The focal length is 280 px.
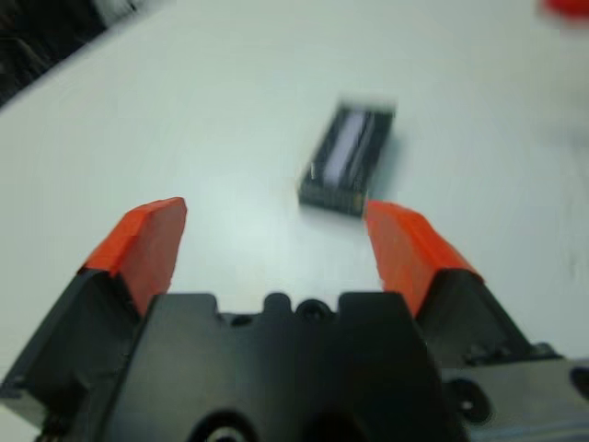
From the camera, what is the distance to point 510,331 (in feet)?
0.19

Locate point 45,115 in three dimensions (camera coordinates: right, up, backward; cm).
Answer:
(-30.5, 15.3, -35.9)

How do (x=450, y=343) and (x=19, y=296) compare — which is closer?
(x=450, y=343)

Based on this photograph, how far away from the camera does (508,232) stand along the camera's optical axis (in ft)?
0.65

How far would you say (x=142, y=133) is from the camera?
0.31 meters

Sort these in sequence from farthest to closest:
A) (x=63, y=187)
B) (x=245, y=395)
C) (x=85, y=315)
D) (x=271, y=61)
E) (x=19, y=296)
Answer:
(x=271, y=61) > (x=63, y=187) > (x=19, y=296) > (x=85, y=315) > (x=245, y=395)

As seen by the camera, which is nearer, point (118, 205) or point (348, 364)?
point (348, 364)

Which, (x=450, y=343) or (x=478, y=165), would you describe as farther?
(x=478, y=165)

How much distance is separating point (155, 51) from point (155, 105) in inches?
5.91

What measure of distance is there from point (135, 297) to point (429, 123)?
0.953ft

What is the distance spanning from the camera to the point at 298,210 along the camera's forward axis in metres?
0.23

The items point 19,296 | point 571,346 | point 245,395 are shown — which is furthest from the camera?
point 19,296

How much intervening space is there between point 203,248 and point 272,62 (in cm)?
27.9

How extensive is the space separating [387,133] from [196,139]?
0.19 metres

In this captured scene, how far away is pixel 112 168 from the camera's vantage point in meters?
0.29

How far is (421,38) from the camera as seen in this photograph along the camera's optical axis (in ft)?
1.15

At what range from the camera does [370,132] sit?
0.23m

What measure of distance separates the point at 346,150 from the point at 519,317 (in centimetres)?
16.2

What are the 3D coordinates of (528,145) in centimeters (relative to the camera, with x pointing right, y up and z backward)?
(22.2, 7.6, -24.0)

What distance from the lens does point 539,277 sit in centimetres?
17.9

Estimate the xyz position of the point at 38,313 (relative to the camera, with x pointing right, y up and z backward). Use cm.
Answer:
(-18.1, -6.2, -20.7)

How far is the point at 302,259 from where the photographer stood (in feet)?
0.67

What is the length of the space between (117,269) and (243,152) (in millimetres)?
220
